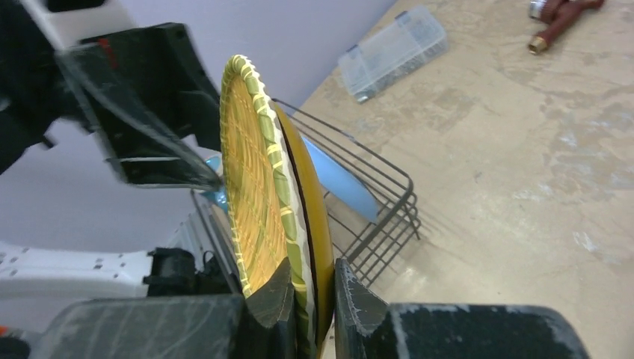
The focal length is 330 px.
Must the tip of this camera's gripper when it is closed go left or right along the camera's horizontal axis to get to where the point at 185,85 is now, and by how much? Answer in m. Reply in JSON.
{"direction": "left", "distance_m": 0.107}

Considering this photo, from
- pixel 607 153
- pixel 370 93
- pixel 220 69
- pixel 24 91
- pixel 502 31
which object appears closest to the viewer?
pixel 24 91

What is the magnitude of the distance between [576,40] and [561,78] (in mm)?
72

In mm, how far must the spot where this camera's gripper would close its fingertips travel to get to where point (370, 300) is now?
60

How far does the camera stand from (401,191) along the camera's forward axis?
49.3 cm

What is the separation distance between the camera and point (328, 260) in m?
0.114

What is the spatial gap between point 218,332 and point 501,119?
51.1 cm

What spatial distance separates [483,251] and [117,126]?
38.7cm

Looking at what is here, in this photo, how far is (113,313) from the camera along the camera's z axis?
32 millimetres

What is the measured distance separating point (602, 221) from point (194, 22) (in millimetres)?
716

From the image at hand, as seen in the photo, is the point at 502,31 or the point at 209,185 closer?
the point at 209,185

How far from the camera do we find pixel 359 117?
25.25 inches

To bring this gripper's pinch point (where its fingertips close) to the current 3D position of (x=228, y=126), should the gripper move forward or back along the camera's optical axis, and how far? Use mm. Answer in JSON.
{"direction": "forward", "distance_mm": 75}

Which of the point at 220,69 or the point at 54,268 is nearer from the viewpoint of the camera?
the point at 54,268

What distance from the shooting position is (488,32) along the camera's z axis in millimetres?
560

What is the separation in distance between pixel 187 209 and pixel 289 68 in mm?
427

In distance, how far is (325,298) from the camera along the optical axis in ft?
0.356

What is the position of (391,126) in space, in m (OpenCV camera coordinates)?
(0.122, -0.103, 0.578)

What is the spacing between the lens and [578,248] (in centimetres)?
32.8

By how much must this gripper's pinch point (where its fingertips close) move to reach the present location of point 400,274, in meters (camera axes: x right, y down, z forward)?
(0.104, 0.082, 0.278)

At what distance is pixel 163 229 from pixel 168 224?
0.020 metres

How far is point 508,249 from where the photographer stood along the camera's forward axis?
36.5 cm

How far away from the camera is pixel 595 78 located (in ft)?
1.340

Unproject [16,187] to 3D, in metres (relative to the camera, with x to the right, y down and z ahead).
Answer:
(-0.591, 0.007, 0.619)

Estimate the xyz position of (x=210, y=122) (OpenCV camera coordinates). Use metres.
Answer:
(-0.092, -0.050, 0.265)

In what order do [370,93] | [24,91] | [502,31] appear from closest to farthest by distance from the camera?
[24,91] → [502,31] → [370,93]

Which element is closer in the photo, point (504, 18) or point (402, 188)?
point (402, 188)
